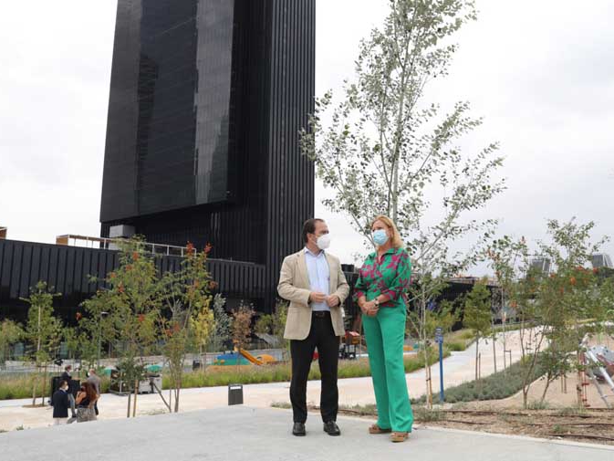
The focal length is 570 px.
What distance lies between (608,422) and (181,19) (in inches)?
2410

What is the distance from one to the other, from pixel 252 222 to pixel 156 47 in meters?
23.5

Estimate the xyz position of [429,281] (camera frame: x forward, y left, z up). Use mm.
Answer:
(8884, -1904, -795)

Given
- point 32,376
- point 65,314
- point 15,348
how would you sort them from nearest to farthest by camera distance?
point 32,376 → point 15,348 → point 65,314

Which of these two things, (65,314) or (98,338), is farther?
(65,314)

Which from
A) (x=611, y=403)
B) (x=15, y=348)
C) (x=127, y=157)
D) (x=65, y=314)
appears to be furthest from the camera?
(x=127, y=157)

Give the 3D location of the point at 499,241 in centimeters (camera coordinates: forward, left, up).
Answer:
(967, -328, -19)

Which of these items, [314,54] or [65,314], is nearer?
[65,314]

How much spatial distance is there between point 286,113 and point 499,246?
145 ft

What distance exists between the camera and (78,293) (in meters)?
38.0

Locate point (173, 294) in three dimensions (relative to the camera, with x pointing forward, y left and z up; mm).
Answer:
(13051, 2993, -1438)

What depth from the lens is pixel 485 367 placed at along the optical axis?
25948 mm

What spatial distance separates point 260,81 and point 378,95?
4677cm

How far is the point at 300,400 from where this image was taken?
453cm

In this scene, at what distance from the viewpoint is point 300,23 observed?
55.2 m

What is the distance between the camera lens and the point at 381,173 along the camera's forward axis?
8.18 m

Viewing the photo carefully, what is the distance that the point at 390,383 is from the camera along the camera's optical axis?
4.37m

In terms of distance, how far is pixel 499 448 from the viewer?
3.70m

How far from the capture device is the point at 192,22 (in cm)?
5825

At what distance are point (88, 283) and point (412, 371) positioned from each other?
2286 cm

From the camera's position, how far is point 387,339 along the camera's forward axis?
4.43 m

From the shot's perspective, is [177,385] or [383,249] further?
[177,385]

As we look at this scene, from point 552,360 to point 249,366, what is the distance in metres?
18.2
